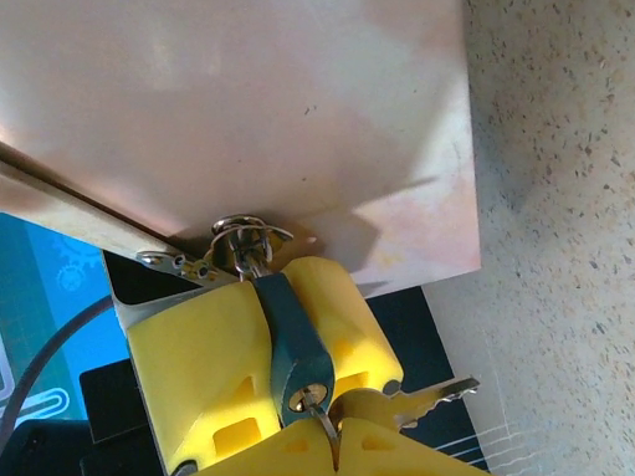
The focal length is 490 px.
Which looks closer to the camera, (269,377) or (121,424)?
(269,377)

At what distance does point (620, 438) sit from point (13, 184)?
0.213m

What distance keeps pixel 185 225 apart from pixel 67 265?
0.832m

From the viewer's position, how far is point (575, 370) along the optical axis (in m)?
0.205

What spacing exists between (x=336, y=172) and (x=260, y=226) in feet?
0.072

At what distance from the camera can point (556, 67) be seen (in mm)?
140

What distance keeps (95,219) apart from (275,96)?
43 mm

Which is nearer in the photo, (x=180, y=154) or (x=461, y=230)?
(x=180, y=154)

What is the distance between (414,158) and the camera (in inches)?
3.92

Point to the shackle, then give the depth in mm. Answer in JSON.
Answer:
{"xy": [242, 239], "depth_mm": 110}

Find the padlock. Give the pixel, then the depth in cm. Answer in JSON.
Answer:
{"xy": [291, 333], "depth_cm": 8.9}

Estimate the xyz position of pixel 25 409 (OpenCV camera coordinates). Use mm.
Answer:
(-477, 280, 785)

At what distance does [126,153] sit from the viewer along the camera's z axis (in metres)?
0.079

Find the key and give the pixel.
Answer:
(428, 393)

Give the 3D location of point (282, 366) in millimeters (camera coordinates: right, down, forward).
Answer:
(-6, 23, 88)

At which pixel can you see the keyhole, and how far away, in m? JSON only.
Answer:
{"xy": [307, 395], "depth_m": 0.091}

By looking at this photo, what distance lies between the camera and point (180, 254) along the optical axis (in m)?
0.112

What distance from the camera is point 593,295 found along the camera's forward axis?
0.164m

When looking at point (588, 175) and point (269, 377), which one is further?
point (588, 175)

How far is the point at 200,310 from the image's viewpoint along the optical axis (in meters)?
0.100

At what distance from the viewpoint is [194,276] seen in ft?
0.394
